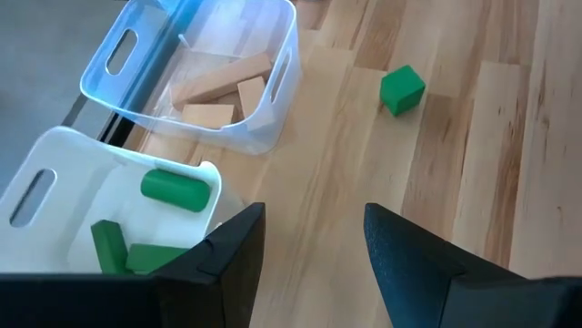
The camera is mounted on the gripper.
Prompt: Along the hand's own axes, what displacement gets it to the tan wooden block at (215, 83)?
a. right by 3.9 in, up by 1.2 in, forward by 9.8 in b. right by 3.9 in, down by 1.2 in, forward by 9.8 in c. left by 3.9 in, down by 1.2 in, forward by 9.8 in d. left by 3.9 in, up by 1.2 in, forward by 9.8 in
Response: d. left by 3.9 in, up by 1.2 in, forward by 9.8 in

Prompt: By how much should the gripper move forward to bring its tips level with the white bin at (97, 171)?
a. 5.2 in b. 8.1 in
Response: b. 8.1 in

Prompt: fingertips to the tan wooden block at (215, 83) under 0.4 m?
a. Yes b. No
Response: a. Yes

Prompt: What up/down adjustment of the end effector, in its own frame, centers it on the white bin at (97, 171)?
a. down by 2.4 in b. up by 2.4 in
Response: a. down by 2.4 in

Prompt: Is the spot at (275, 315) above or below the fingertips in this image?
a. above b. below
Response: b. below

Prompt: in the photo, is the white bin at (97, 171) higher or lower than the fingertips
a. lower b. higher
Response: b. higher

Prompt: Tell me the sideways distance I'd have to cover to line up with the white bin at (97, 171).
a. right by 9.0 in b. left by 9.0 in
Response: b. left by 9.0 in

